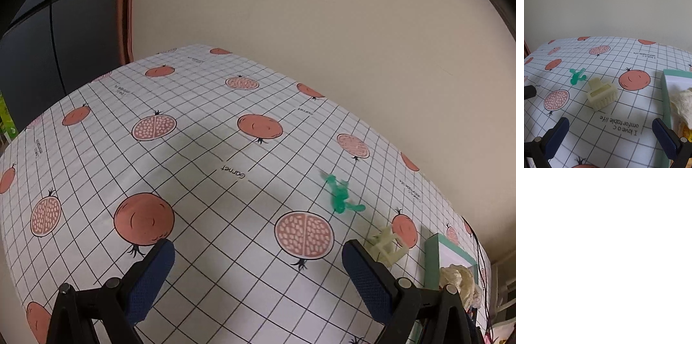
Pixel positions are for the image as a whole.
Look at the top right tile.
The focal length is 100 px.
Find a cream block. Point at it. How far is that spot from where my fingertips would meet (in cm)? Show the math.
Where the fingertips would meet: at (610, 116), depth ≈ 12.9 cm
Cream block: at (602, 94), depth ≈ 16.1 cm
Forward = object depth − fingertip depth = 16.1 − 12.9 = 3.2 cm
Right of the fingertips ≈ -1.3 cm
Down from the fingertips ≈ -2.7 cm
Distance = √(forward² + right² + down²) = √(3.2² + (-1.3)² + (-2.7)²) = 4.4 cm
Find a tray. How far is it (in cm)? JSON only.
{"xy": [666, 94], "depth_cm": 14.7}
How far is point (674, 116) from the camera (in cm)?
14.0
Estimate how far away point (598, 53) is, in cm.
30.7
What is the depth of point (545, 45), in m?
0.524
